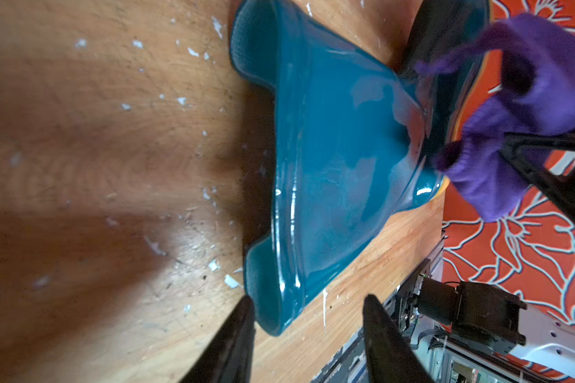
the deep-purple fabric cloth seen at 543,101 left/right of gripper: right
the deep-purple fabric cloth seen at 543,101 vert. offset from the gripper axis, wrist cam (inches): 2.3 up
TCP advance needed to reach the deep-purple fabric cloth seen at 543,101 (inches): 3.7
